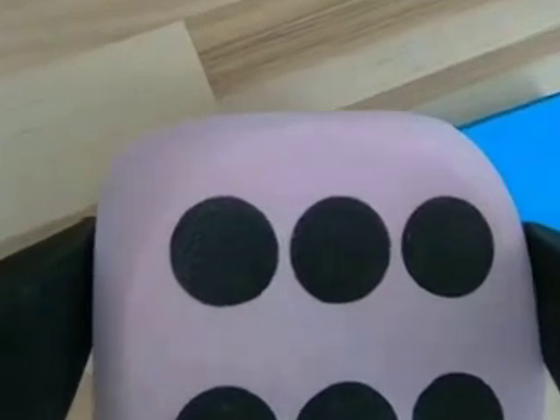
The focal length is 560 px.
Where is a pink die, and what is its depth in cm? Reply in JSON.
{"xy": [316, 326], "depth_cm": 8.4}
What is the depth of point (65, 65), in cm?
16.1
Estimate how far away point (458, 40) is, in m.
0.185
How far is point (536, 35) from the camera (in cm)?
19.1
